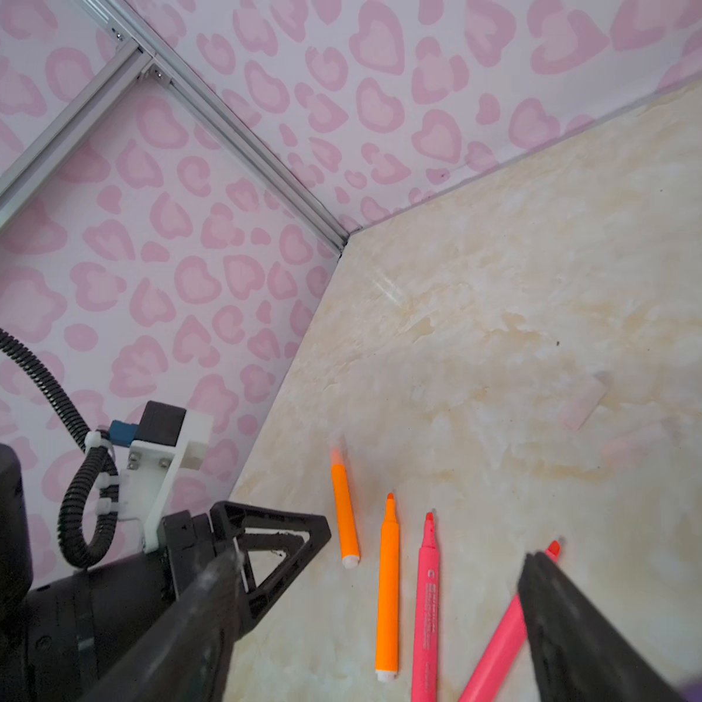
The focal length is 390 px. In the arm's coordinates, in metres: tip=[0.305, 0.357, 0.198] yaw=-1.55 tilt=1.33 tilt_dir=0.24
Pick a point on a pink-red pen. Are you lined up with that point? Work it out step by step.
Pink-red pen: pixel (424, 674)
Where the gripper would land if lowered straight down: (630, 671)
Offset right in the picture ≈ -0.118 m
Offset up in the picture ≈ 0.008 m
Picture right, in the arm's axes = (cos(yaw), sin(yaw)) = (cos(-1.55), sin(-1.55)) = (0.021, -1.000)
Picture up, in the arm's axes = (-sin(yaw), cos(yaw)) = (1.000, 0.021)
Move = offset right × picture right + offset up × picture up = -0.118 × (0.021, -1.000) + 0.008 × (1.000, 0.021) = (0.006, 0.118) m
Goal = tip + move = (0.305, 0.357) + (0.006, 0.118) = (0.311, 0.475) m
Length of the move = √(0.006² + 0.118²) = 0.118 m
Lined up (within 0.02 m)? 0.118 ≥ 0.02, so no
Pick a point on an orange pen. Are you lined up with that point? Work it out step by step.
Orange pen: pixel (346, 522)
Where the gripper would land if lowered straight down: (630, 671)
Offset right in the picture ≈ -0.192 m
Offset up in the picture ≈ 0.120 m
Picture right, in the arm's axes = (cos(yaw), sin(yaw)) = (cos(-1.55), sin(-1.55)) = (0.021, -1.000)
Picture up, in the arm's axes = (-sin(yaw), cos(yaw)) = (1.000, 0.021)
Move = offset right × picture right + offset up × picture up = -0.192 × (0.021, -1.000) + 0.120 × (1.000, 0.021) = (0.116, 0.195) m
Goal = tip + move = (0.305, 0.357) + (0.116, 0.195) = (0.421, 0.552) m
Length of the move = √(0.116² + 0.195²) = 0.227 m
Lined up (within 0.02 m)? 0.227 ≥ 0.02, so no
